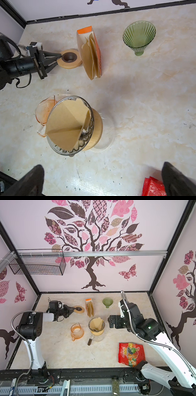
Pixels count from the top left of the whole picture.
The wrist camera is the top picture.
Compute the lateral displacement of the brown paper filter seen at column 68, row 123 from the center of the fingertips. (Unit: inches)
3.0 in left

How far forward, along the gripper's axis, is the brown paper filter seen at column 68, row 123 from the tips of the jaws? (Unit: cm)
16.6 cm

